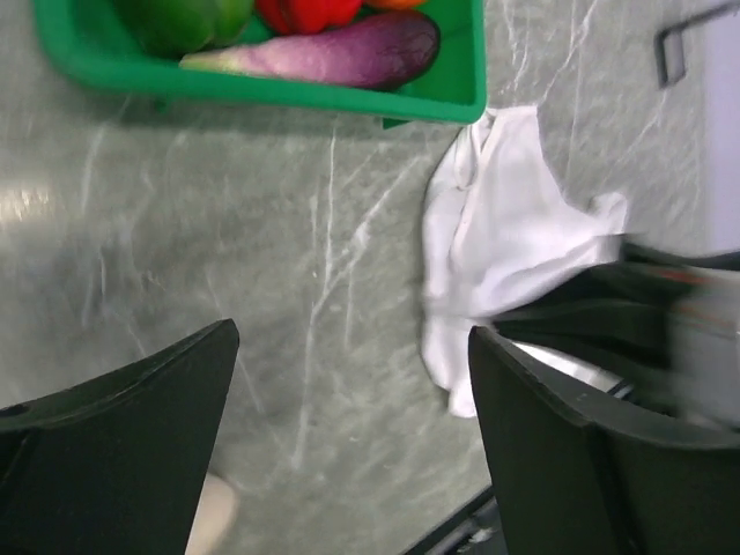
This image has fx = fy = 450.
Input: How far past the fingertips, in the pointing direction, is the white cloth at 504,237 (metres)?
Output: Estimated 0.211 m.
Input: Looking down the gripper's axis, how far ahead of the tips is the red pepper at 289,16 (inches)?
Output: 7.1 in along the approach axis.
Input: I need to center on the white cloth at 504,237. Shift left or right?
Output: My answer: right.
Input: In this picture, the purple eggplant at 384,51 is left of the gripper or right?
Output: The purple eggplant at 384,51? right.
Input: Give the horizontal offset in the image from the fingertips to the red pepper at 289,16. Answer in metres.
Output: Probably 0.039 m to the left.
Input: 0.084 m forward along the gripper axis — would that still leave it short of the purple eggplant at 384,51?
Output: Yes.
